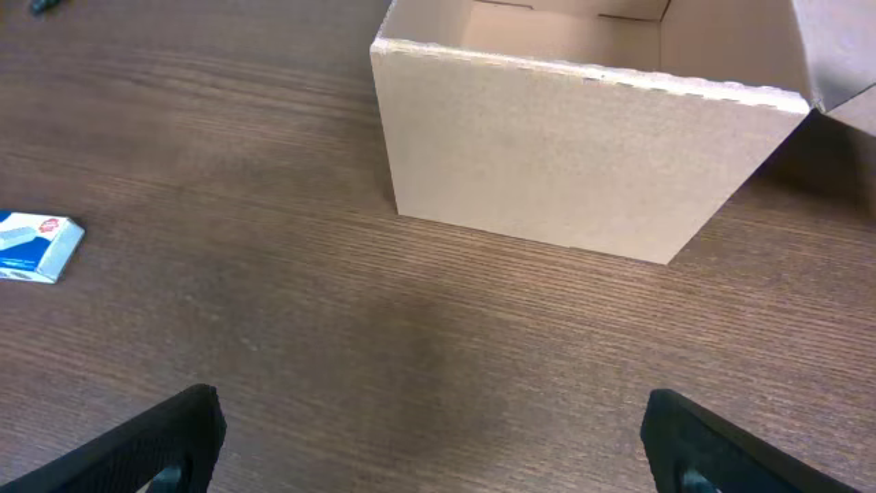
Input: How far is the small blue-and-white box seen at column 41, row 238 from the end effector fingertips?
Output: About 22.8 cm
